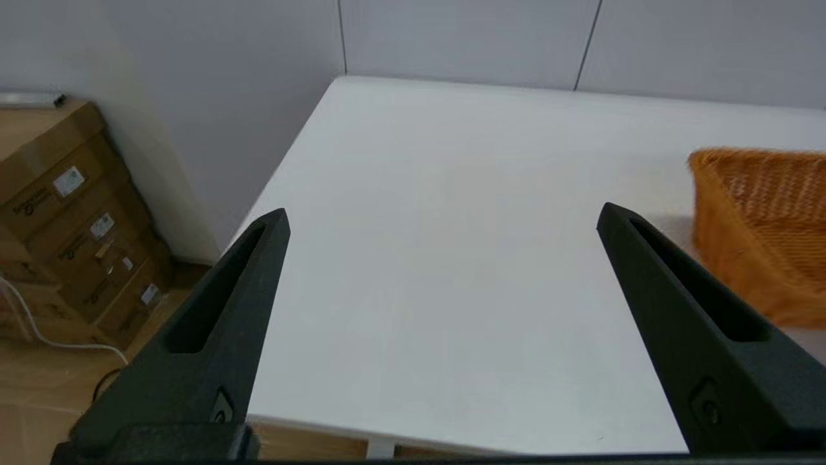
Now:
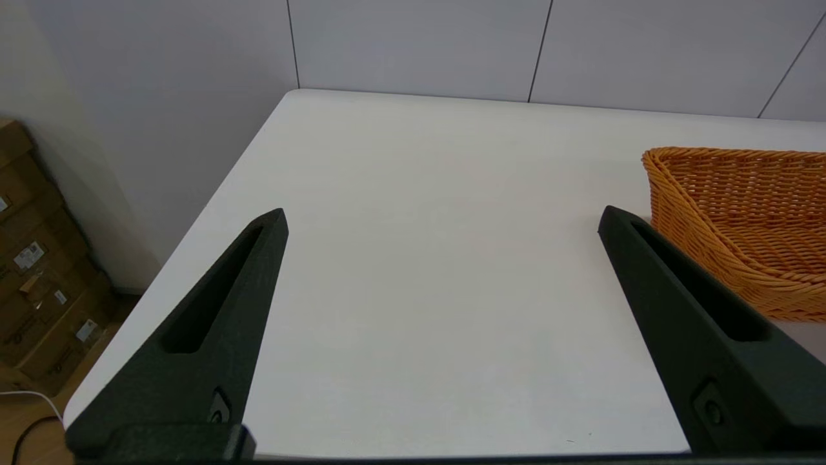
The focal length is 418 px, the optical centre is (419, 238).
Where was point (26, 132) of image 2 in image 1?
[98, 112]
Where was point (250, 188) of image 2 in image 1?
[300, 176]
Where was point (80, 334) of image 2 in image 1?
[144, 297]
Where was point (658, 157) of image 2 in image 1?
[706, 158]
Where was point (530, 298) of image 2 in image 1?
[564, 295]
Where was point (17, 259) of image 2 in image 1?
[92, 228]
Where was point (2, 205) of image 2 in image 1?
[80, 179]
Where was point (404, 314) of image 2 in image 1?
[442, 304]
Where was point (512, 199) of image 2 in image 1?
[551, 193]
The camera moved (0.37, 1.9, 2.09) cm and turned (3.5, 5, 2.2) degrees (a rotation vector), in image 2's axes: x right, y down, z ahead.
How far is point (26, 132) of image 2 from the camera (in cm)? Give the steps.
In image 1: (98, 112)
Lens distortion: small
Corrected for the turn = (98, 112) rotated by (-3.5, -5, -2.2) degrees = (37, 145)
Parallax in y = 145 - 132 = 13 px
Pixels from centre = 145 - 238 = -93 px
Depth = (focal length × move down - pixels from centre × move ahead) / parallax = (418 × 1.9 - (-93) × 2.09) / 13 = (794.2 - (-194.37)) / 13 = 988.57 / 13 = 76.0 cm
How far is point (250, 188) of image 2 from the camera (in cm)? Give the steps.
In image 1: (300, 176)
Lens distortion: small
Corrected for the turn = (300, 176) rotated by (-3.5, -5, -2.2) degrees = (259, 206)
Parallax in y = 206 - 188 = 18 px
Pixels from centre = 206 - 238 = -32 px
Depth = (focal length × move down - pixels from centre × move ahead) / parallax = (418 × 1.9 - (-32) × 2.09) / 18 = (794.2 - (-66.88)) / 18 = 861.08 / 18 = 47.8 cm
